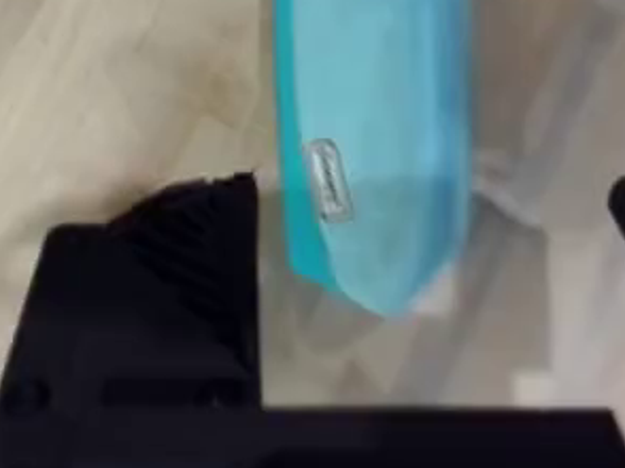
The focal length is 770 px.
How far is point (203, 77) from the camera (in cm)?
36.4
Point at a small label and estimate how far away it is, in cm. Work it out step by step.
Pixel: (330, 181)
Edges: (319, 139), (336, 223)
Size in the image = sqrt((336 - 319)^2 + (223 - 139)^2) = 86 px
True size ≈ 3.5 cm
Distance = focal length * true size / size in the image = 770 * 3.5 / 86 = 31.3 cm
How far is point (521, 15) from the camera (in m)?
0.376
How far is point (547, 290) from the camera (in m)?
0.356
